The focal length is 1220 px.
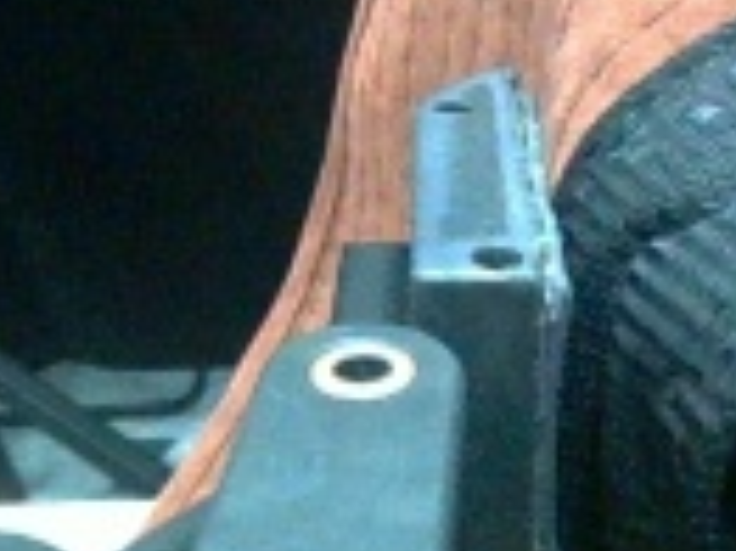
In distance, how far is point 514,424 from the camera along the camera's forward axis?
85 millimetres

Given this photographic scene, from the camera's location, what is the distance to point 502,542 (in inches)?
3.44

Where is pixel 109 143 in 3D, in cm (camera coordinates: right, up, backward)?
(-29.7, 15.5, -142.2)

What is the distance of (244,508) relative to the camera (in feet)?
0.219

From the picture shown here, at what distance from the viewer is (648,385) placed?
0.263 feet

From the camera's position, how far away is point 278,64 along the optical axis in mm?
1304

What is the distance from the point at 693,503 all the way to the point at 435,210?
28 millimetres

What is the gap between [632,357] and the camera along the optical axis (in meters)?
0.081

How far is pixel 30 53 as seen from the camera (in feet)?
4.532

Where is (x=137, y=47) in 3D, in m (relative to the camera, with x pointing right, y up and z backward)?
(-0.252, 0.251, -1.340)

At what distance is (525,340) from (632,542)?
0.049 ft

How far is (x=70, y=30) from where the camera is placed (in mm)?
1353

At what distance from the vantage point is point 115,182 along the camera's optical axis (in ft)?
4.755

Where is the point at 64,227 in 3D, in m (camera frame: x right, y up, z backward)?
(-0.366, 0.061, -1.508)

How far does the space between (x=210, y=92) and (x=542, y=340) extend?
4.245 feet
